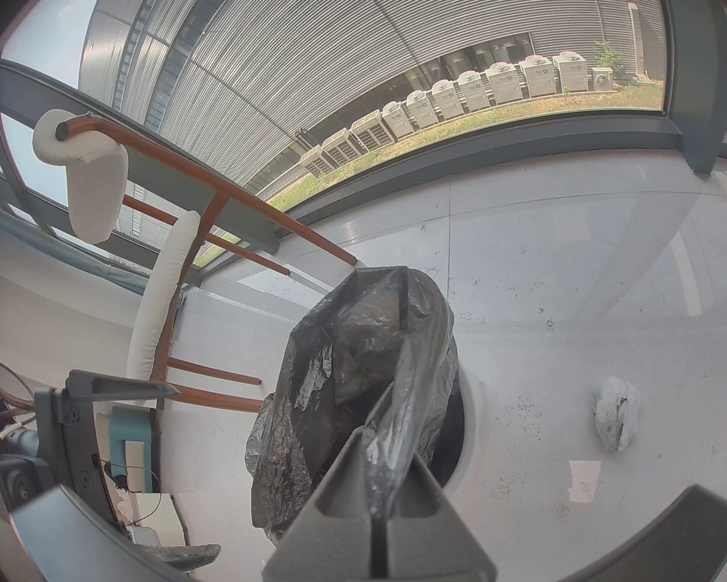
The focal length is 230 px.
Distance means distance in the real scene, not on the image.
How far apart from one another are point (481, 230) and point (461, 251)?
67 mm

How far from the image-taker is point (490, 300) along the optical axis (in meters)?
0.400

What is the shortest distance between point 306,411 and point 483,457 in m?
0.382

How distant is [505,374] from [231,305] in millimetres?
1331

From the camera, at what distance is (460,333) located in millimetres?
415

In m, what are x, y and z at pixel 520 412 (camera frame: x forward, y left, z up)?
(0.296, -0.259, -0.198)

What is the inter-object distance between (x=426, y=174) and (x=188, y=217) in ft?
1.888

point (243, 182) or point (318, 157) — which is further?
point (243, 182)

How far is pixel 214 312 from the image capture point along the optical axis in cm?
137.6

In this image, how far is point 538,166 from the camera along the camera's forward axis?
0.420 m

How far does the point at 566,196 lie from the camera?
360 mm

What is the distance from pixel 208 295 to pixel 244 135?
1391mm

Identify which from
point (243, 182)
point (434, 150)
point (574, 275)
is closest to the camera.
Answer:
point (574, 275)

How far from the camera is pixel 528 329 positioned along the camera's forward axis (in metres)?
0.338

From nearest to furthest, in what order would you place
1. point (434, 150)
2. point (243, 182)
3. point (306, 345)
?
point (306, 345) → point (434, 150) → point (243, 182)

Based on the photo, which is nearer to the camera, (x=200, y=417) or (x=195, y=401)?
(x=195, y=401)

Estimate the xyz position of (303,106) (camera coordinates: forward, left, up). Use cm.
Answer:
(54.3, 17.3, 51.6)

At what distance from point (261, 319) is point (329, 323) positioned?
0.910m

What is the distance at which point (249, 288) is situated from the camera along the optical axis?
1103mm

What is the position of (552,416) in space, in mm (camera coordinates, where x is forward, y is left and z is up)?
(261, -302, -196)

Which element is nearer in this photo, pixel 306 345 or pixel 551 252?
pixel 306 345

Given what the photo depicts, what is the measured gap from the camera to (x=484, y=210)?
1.558 ft

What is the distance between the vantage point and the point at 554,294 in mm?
328
